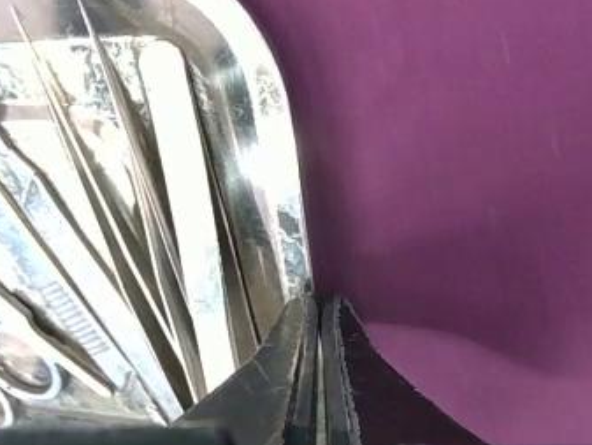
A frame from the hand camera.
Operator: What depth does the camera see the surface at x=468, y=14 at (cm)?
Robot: 11.2
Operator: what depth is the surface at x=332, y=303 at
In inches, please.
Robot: 5.4
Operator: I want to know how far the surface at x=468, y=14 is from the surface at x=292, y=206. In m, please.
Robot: 0.048
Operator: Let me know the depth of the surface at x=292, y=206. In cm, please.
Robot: 13.4
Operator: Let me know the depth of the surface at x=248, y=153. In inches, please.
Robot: 5.2
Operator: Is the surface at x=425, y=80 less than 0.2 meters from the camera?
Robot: yes
